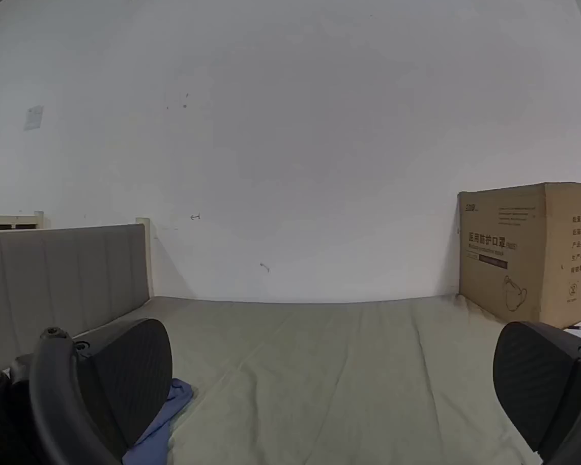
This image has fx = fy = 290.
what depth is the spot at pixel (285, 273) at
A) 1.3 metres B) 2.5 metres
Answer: A)
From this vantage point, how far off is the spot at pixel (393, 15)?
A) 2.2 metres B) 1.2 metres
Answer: B)
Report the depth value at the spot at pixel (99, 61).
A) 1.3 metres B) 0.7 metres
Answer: A)
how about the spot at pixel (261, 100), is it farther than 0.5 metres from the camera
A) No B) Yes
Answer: B)
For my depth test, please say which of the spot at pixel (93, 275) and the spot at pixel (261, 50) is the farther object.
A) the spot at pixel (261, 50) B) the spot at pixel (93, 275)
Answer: A)
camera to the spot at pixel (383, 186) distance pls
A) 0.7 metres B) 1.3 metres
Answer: B)
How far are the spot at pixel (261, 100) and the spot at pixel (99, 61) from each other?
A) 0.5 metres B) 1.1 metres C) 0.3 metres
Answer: B)
